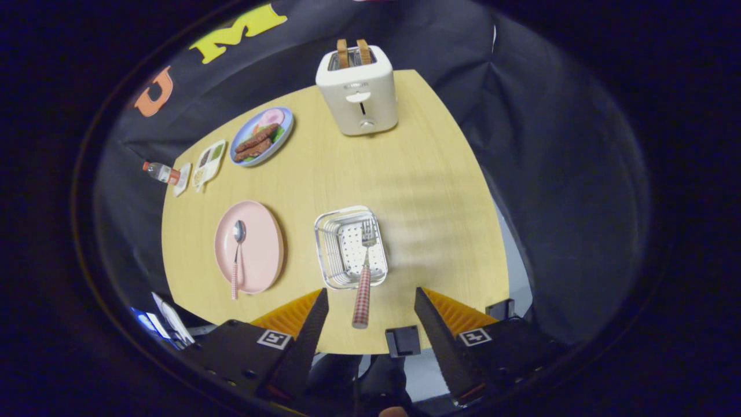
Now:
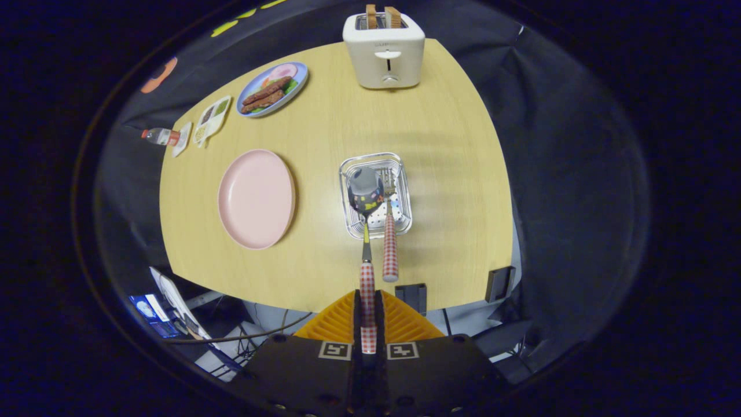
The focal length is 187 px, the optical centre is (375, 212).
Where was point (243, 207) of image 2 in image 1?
[237, 252]
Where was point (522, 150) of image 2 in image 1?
[514, 176]
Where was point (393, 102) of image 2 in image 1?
[373, 148]
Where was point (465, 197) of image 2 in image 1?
[451, 238]
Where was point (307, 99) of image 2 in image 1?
[293, 147]
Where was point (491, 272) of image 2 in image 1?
[487, 308]
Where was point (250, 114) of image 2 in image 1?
[242, 163]
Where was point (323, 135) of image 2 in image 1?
[308, 186]
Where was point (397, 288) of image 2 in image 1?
[387, 331]
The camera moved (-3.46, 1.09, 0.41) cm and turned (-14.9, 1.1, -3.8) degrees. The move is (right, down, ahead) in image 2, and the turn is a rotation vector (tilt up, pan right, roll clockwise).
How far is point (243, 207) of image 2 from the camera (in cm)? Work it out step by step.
Same point in image 1: (237, 252)
Lens distortion: too large to triangulate
Depth by eye: about 32.3 cm
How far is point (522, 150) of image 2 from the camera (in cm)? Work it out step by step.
Same point in image 1: (514, 176)
Lens distortion: too large to triangulate
Depth by eye: about 58.1 cm
